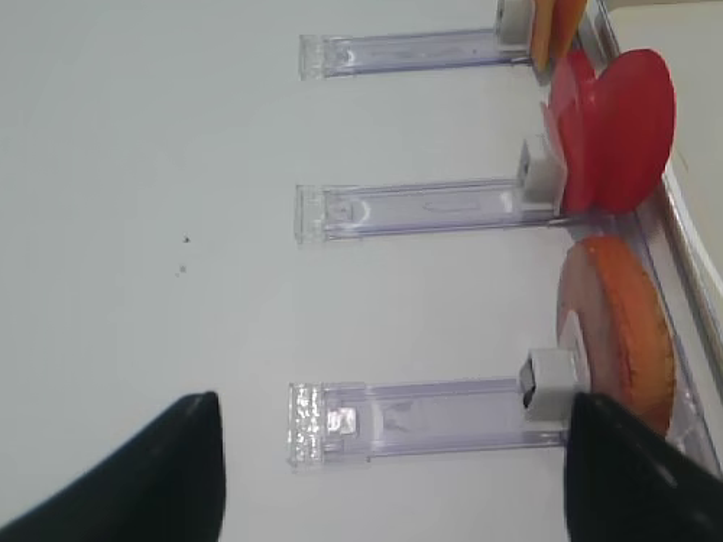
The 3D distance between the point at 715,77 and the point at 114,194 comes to 376 mm.
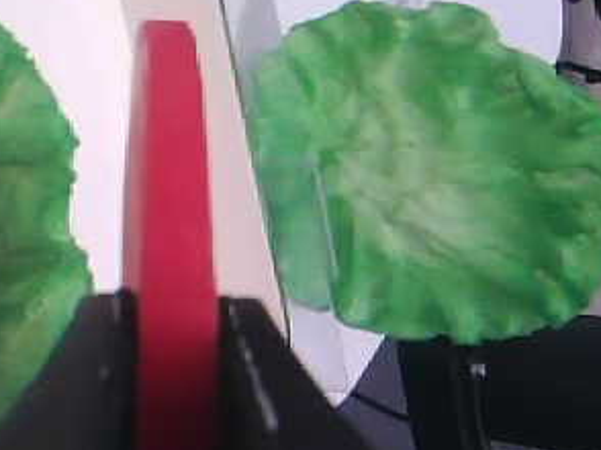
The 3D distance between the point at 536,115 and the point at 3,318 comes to 163 mm.
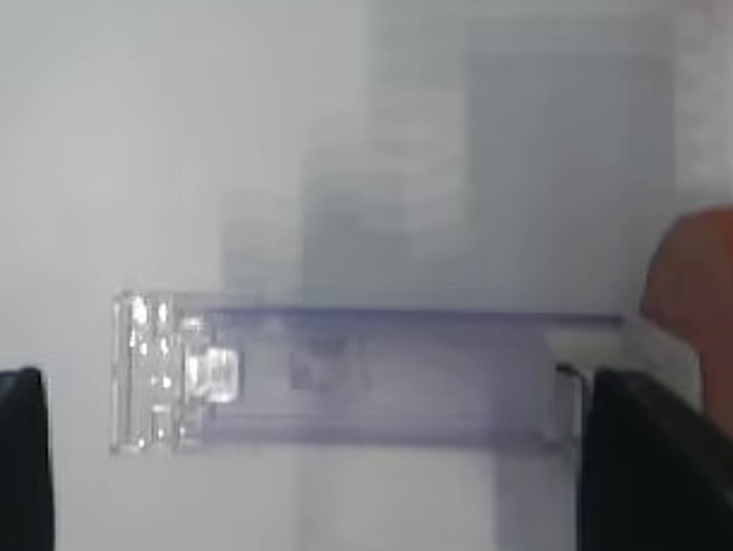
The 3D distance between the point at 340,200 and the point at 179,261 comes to 43 mm.
